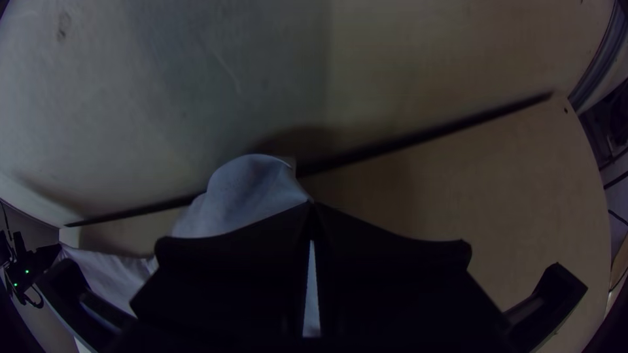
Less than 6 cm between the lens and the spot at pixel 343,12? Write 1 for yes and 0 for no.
0
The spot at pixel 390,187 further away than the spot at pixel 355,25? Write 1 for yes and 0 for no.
1
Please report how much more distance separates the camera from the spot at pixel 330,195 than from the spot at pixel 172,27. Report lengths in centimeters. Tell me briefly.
by 9.5 cm
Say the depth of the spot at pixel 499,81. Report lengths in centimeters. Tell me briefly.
12.4 cm from the camera.
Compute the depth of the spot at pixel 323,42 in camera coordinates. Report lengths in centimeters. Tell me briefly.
Approximately 9.2 cm.
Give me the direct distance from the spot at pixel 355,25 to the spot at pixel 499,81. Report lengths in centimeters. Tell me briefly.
About 13.3 cm apart.
